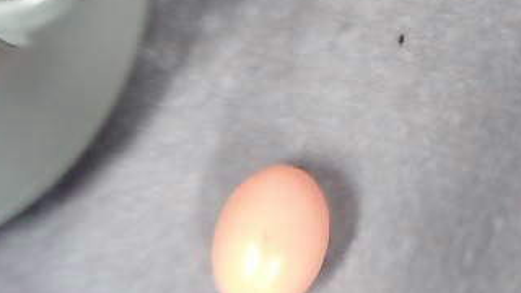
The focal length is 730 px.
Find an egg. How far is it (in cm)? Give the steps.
Position in the image: (271, 240)
Edge pixels: (216, 224), (323, 259)
Apparent size = sqrt((323 - 216)^2 + (259 - 224)^2) = 113 px
Physical size: about 4.3 cm
Depth = focal length * physical size / apparent size = 730 * 4.3 / 113 = 27.8 cm
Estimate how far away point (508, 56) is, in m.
0.292
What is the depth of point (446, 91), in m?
0.296
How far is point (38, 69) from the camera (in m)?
0.251
